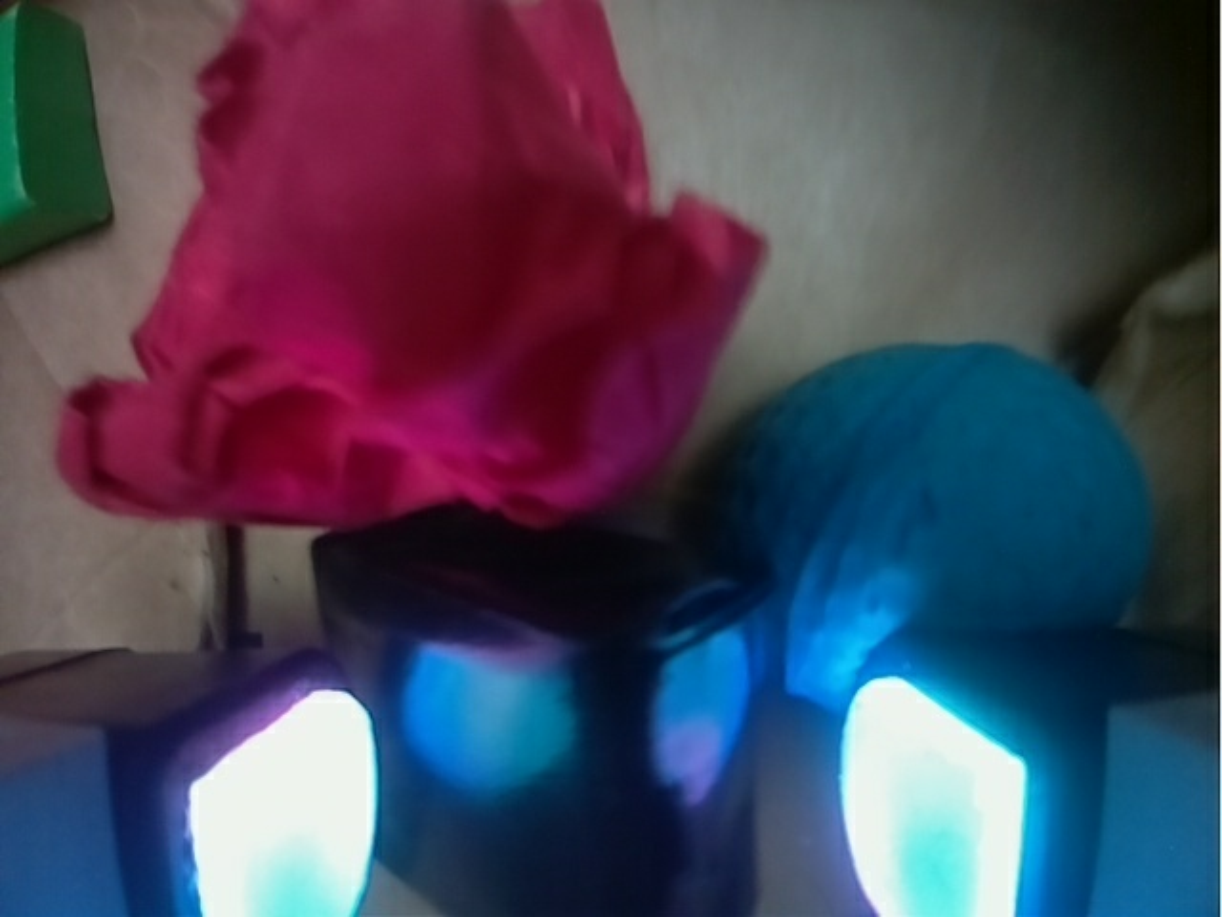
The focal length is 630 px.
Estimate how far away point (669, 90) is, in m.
0.069
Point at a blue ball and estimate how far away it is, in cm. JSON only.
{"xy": [923, 486], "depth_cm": 4.4}
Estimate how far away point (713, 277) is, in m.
0.038
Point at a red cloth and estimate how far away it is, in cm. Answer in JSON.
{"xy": [430, 300], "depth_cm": 3.0}
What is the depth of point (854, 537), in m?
0.045
